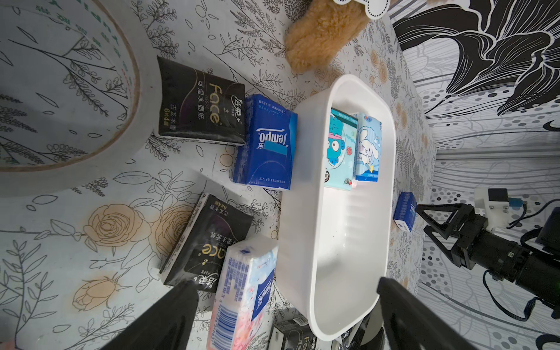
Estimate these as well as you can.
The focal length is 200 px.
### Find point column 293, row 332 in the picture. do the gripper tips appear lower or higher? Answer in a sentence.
The gripper tips are higher in the picture.

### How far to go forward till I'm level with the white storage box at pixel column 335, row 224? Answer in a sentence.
In the gripper's forward direction, the gap from the tips to the white storage box at pixel column 335, row 224 measures 17.3cm.

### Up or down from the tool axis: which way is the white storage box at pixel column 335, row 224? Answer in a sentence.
For pointing at the white storage box at pixel column 335, row 224, the required vertical shift in the tool frame is down.

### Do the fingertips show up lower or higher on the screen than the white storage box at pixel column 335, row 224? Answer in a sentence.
In the photo, the fingertips appear lower than the white storage box at pixel column 335, row 224.

